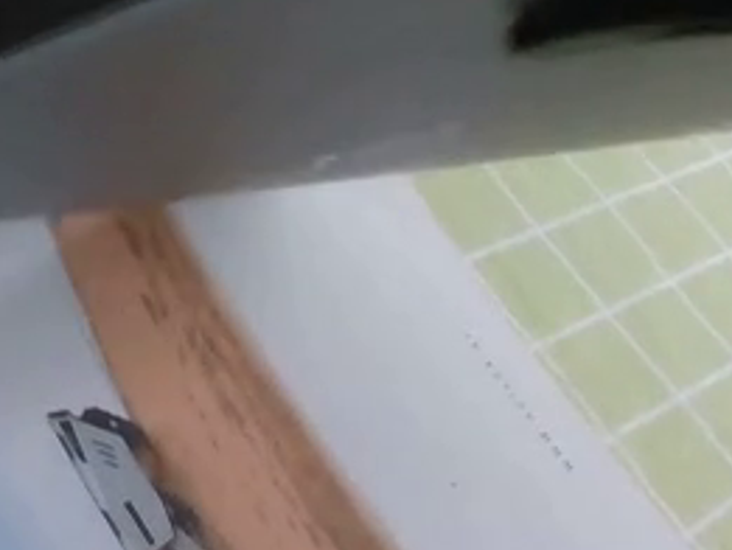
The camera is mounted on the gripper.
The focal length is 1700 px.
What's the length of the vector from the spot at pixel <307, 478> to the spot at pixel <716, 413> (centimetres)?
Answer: roughly 23 centimetres
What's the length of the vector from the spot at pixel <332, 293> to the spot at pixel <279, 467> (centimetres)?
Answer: roughly 8 centimetres
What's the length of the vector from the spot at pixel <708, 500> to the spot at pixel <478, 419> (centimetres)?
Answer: roughly 13 centimetres
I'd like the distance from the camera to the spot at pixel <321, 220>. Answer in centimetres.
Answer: Close to 54 centimetres.
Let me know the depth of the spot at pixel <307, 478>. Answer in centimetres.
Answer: Roughly 47 centimetres from the viewpoint.
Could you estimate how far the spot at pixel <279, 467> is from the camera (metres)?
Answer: 0.47 metres from the camera.
